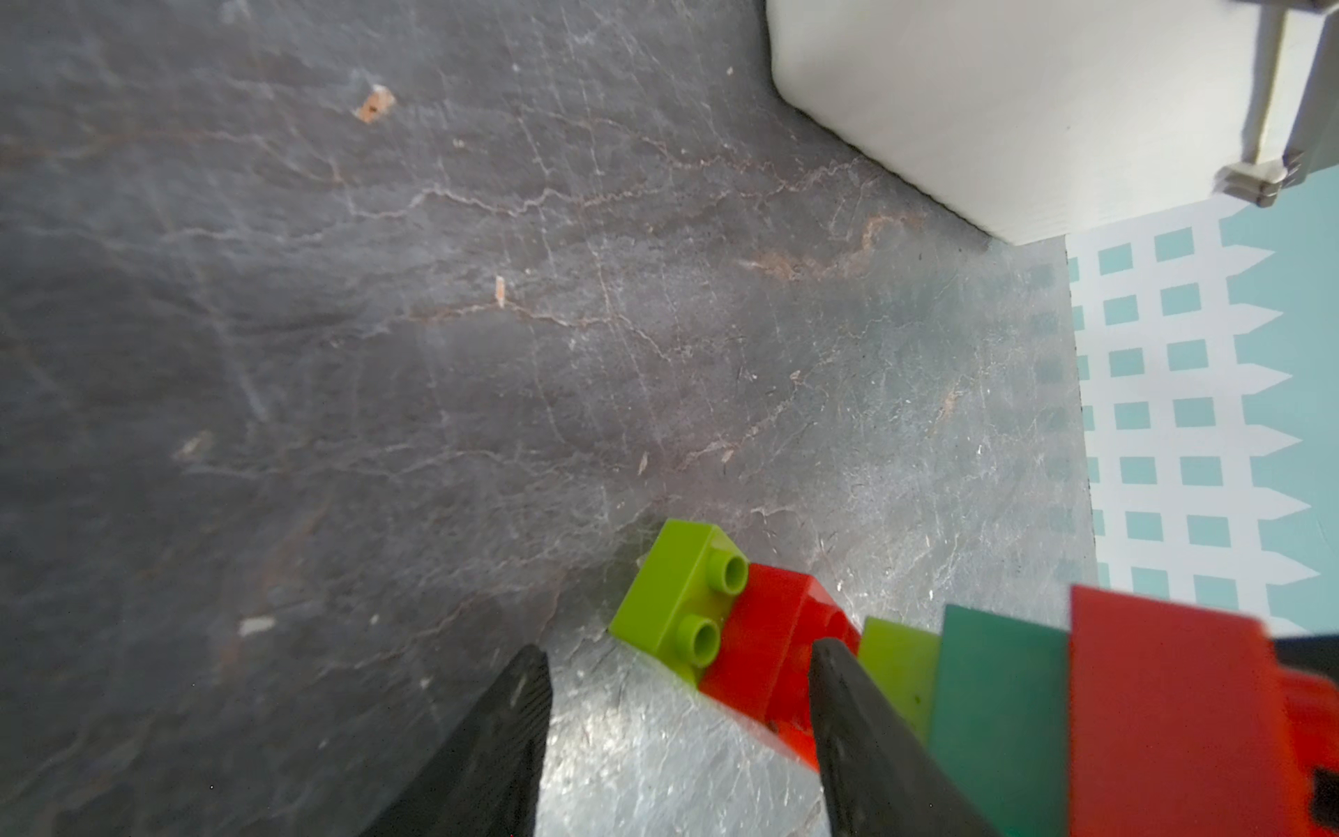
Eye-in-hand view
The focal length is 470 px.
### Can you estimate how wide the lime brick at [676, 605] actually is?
23 millimeters.

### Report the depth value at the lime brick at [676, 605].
107 millimeters.

